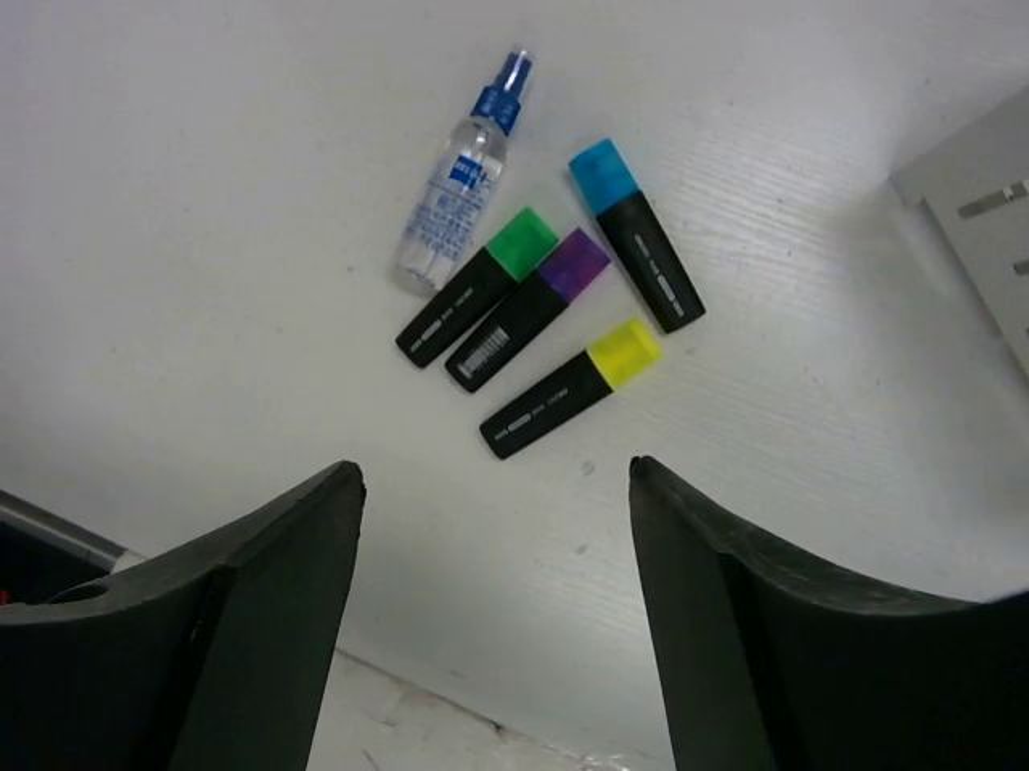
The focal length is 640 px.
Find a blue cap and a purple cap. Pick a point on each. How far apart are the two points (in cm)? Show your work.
Blue cap: pixel (602, 175), depth ≈ 32.4 cm
Purple cap: pixel (576, 261), depth ≈ 32.8 cm
Gap in the image plane ≈ 4.5 cm
Depth gap = 32.8 − 32.4 = 0.4 cm
Straight-line distance = √(gap in the image plane² + depth gap²) = √(4.5² + 0.4²) = 4.5 cm
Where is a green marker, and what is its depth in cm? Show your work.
Location: (526, 240)
Edges: (409, 356), (543, 222)
Apparent span = √((543 − 409)² + (356 − 222)²) = 190 px
Physical span ≈ 10.2 cm
Depth = focal length × physical span / apparent span = 640 × 10.2 / 190 = 34.4 cm
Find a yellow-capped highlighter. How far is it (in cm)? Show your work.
Location: (590, 376)
Edges: (488, 444), (652, 334)
Apparent span = √((652 − 488)² + (444 − 334)²) = 197 px
Physical span ≈ 10.4 cm
Depth = focal length × physical span / apparent span = 640 × 10.4 / 197 = 33.8 cm
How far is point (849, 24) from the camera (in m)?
0.31
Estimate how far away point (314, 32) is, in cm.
35.8
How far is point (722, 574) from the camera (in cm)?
8.2
